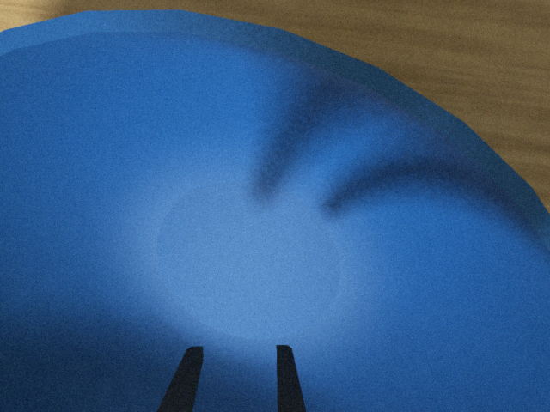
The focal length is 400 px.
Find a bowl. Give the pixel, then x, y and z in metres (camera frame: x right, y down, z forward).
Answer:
[253, 227], at (-0.007, 0.008, 0.141)

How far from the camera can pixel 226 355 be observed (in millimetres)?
167

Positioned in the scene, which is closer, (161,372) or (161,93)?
(161,93)

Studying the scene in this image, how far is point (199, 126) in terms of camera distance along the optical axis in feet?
0.38

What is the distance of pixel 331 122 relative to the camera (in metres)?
0.10

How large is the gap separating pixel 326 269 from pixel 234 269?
1.35 inches

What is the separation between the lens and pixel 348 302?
5.78 inches

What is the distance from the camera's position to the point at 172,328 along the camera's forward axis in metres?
0.17

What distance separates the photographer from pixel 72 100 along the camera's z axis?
0.316 feet

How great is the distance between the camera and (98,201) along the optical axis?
0.14 metres

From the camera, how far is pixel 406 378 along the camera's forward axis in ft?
0.44

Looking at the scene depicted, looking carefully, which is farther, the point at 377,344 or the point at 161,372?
the point at 161,372

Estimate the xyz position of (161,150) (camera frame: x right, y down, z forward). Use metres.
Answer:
(-0.036, -0.017, 0.126)

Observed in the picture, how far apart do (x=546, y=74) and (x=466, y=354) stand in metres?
0.08

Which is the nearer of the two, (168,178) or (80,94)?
(80,94)

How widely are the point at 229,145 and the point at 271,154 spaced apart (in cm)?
1.3

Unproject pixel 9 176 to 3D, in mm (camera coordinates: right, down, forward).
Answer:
(-73, -8, 110)

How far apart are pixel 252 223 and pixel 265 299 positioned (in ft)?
0.11
